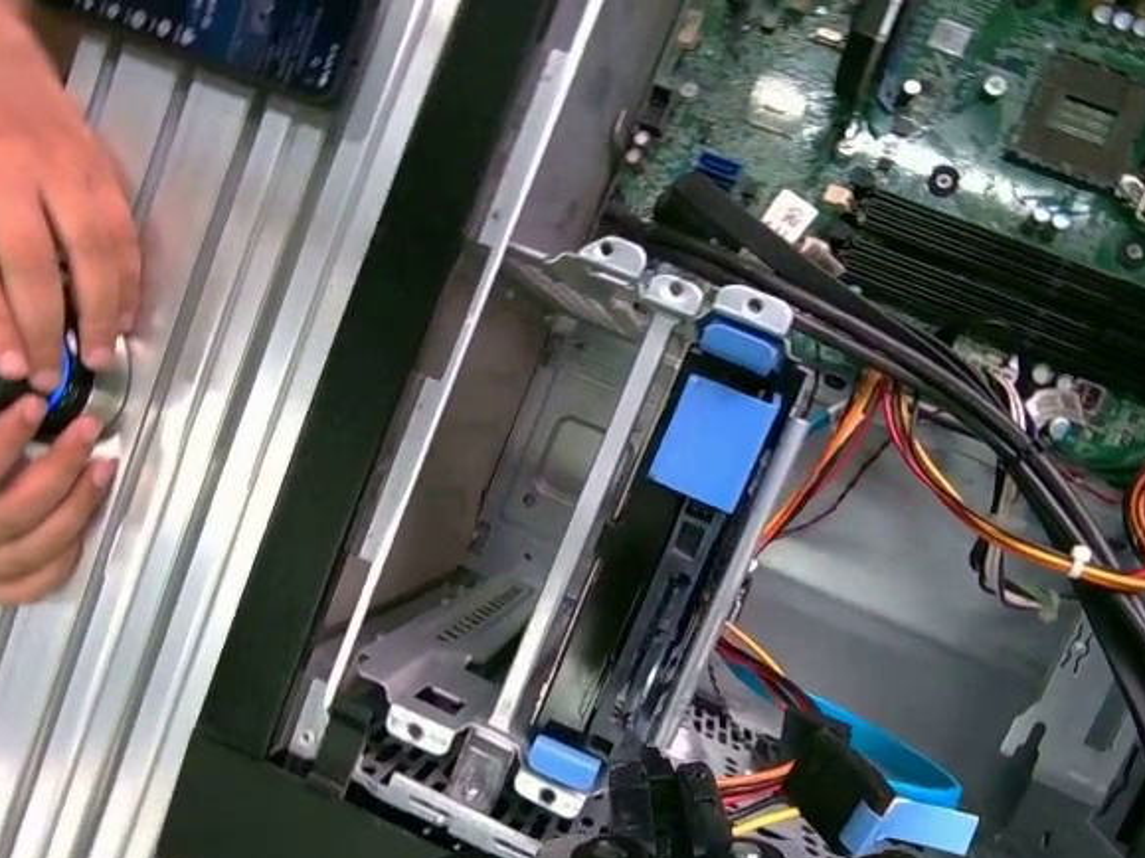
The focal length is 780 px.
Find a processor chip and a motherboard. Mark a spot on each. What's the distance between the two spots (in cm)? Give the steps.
Processor chip: at (1086, 113), depth ~ 28.9 cm
Motherboard: at (1017, 169), depth ~ 29.5 cm
Offset across the image ~ 3.0 cm
Depth offset = 29.5 - 28.9 = 0.6 cm
Total distance = sqrt(offset across the image**2 + depth offset**2) = sqrt(3.0**2 + 0.6**2) = 3.1 cm
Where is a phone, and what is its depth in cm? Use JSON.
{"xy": [291, 48], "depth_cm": 33.9}
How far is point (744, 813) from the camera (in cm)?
17.0
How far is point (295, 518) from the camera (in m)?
0.17
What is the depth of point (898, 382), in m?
0.25
